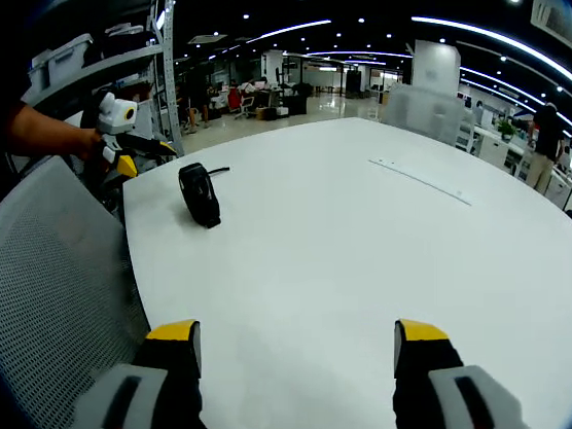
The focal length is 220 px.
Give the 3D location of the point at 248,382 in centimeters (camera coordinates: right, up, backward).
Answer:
(-3.5, -14.4, -14.5)

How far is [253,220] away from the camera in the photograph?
337 mm

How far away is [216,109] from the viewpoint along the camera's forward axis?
486.2cm

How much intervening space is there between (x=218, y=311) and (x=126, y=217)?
1.056 feet

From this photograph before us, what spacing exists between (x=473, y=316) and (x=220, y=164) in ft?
1.991

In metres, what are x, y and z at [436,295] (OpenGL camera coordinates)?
(0.180, -0.097, -0.202)

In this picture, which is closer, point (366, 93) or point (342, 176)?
point (342, 176)

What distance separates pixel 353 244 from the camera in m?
0.285

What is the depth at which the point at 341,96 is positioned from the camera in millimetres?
5267

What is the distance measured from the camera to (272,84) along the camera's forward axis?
4.817m

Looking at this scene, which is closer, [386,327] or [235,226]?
[386,327]

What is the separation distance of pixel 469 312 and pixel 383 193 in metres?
0.277

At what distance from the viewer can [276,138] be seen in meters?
0.720

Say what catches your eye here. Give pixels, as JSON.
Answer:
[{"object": "grey mesh chair", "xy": [48, 296]}]

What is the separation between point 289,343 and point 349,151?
55.1cm

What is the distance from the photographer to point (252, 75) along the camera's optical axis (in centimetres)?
542.3

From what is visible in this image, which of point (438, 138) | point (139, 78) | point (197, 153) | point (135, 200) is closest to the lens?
point (135, 200)

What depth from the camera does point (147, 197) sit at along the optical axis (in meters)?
0.430
